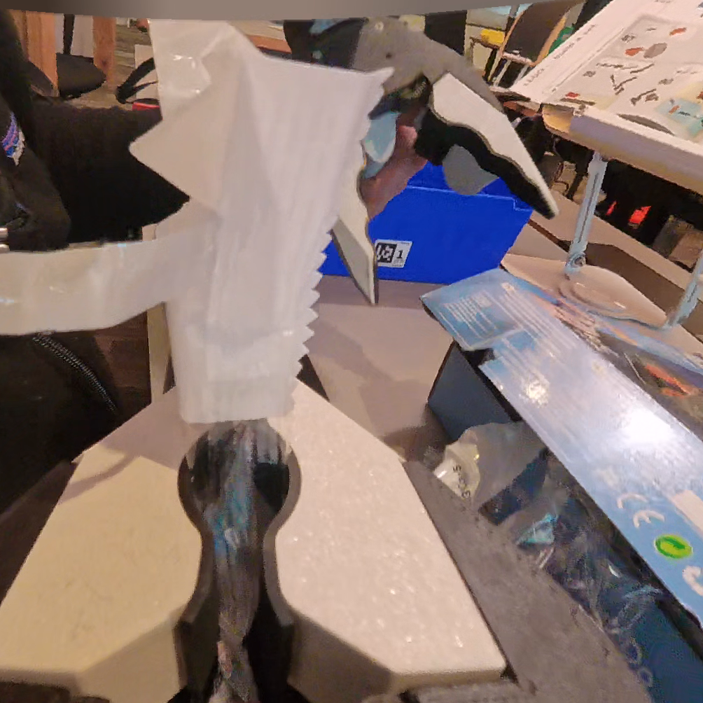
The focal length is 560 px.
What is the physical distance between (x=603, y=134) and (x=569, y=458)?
48.4 cm

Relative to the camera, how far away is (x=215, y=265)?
0.252ft

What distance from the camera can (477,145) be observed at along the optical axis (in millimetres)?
360

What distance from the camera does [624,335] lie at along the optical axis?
16.22 inches

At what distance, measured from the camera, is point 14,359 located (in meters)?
0.24

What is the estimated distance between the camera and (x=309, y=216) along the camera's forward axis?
79 mm

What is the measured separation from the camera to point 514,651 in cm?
6.8

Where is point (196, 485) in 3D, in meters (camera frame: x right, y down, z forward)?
(-0.028, 0.024, 0.095)

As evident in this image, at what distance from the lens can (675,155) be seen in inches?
23.41

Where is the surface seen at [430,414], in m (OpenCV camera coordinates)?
(0.055, 0.050, 0.448)

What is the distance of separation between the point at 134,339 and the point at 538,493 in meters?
0.32

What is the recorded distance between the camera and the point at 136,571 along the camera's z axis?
0.07 metres

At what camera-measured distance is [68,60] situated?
2441 mm

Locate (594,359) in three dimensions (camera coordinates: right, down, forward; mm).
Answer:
(119, 7, 321)
